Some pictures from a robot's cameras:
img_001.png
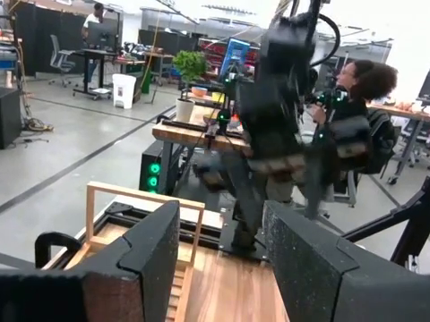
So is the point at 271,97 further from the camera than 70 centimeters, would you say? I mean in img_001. nope
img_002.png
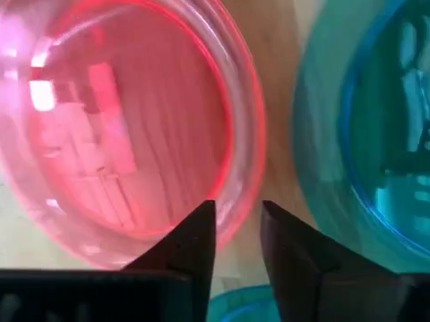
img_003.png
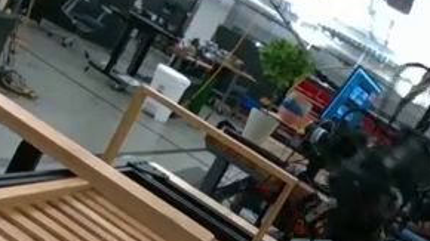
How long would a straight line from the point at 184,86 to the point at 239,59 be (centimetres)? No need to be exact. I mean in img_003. 72 centimeters
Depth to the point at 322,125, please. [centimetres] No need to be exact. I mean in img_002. 12 centimeters
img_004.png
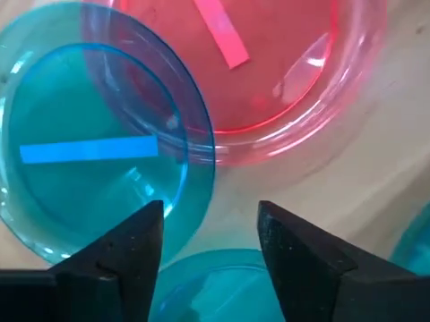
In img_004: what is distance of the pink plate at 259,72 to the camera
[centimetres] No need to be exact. 16 centimeters
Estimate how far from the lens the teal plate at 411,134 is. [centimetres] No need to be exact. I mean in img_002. 11 centimeters
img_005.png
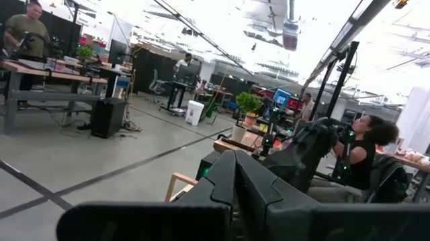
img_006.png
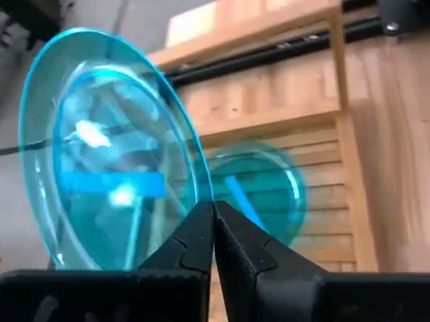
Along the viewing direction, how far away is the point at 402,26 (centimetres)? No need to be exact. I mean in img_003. 531 centimeters
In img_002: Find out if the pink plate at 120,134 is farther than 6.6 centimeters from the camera yep
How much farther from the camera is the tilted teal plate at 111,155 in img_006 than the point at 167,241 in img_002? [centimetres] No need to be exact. 7 centimeters
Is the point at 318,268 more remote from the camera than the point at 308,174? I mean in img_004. nope
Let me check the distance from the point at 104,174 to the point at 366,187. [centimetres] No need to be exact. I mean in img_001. 315 centimeters
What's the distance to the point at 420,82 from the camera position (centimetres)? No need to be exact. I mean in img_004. 16 centimeters
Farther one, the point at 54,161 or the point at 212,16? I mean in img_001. the point at 212,16
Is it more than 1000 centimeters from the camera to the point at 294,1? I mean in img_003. nope
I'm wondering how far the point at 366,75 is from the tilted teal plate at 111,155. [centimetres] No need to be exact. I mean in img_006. 34 centimeters
